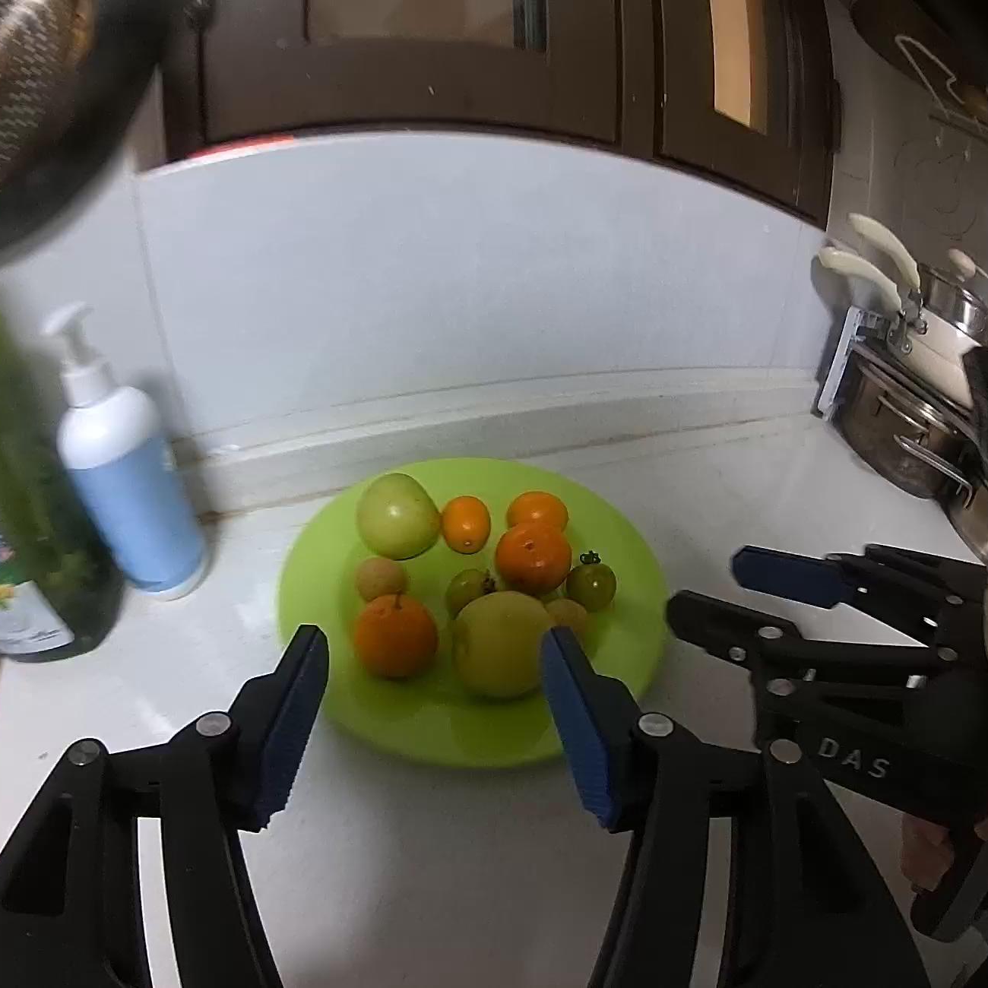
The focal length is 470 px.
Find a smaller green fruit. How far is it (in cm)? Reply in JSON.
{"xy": [470, 584], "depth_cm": 23.8}
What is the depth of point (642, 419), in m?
0.393
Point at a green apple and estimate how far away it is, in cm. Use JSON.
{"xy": [394, 516], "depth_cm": 26.0}
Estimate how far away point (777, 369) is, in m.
0.428
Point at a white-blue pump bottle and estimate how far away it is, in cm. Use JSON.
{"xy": [116, 454], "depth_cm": 19.2}
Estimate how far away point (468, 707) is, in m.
0.208
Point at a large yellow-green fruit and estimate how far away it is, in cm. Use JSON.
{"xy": [496, 632], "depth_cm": 19.6}
